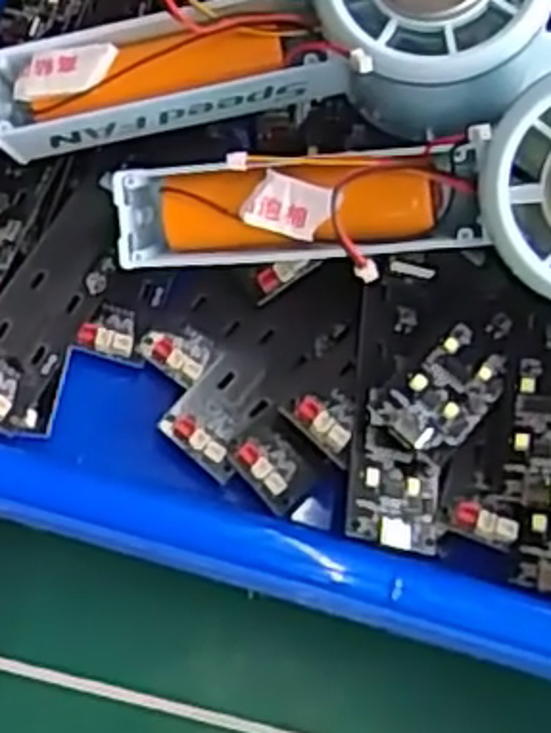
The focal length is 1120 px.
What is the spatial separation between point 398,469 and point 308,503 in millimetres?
25

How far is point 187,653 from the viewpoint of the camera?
1.071 ft

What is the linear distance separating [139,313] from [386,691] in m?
0.12

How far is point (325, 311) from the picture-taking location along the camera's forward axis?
32.1cm

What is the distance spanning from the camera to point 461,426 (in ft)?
0.98

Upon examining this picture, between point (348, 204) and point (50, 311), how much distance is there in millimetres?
86

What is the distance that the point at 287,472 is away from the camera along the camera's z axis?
0.30m

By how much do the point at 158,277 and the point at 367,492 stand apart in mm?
83

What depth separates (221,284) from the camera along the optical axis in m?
0.32

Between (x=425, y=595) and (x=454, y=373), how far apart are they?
60 mm

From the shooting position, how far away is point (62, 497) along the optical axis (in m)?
0.28

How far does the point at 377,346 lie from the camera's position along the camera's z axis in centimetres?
31.4

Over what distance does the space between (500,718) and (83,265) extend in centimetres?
16.9

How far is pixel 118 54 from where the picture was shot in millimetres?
296

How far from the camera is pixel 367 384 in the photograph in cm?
30.7

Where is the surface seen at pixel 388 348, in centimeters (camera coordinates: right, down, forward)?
(3.1, -0.6, 31.3)

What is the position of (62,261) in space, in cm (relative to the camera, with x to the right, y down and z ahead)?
(-6.0, -2.9, 31.0)

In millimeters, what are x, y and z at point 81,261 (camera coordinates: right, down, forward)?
(-55, -30, 312)
